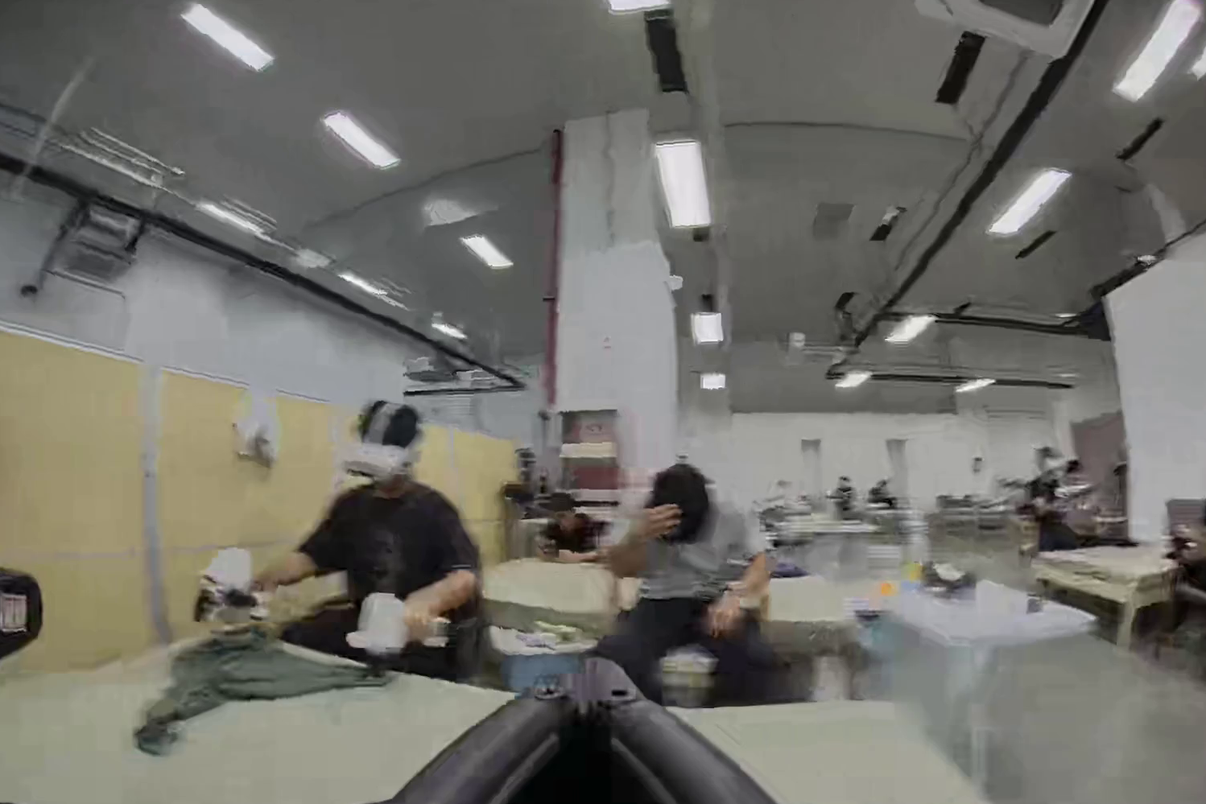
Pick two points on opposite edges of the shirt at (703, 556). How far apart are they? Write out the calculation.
True size ≈ 45.1 cm
Endpoints: (641, 591), (754, 528)
Size in pixels = sqrt((754 - 641)^2 + (591 - 528)^2) = 129 px
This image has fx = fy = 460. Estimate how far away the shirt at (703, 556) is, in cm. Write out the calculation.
Depth = focal length * true size / size in pixels = 460 * 45.1 / 129 = 160.8 cm
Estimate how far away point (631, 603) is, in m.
1.61
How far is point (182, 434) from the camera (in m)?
1.27
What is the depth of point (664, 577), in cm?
155.5
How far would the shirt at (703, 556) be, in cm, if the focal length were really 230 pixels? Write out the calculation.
Depth = focal length * true size / size in pixels = 230 * 45.1 / 129 = 80.4 cm
